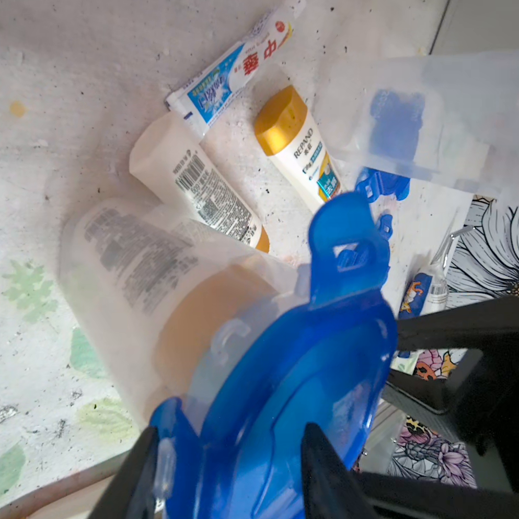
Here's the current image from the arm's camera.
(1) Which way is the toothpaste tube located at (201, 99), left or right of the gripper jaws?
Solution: left
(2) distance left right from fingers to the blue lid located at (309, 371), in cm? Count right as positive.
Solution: 1.9
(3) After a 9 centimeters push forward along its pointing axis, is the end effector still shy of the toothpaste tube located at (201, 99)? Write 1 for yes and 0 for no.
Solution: 1
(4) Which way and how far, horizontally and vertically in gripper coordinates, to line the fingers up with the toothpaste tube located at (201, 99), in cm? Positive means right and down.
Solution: [-1.8, -6.9]
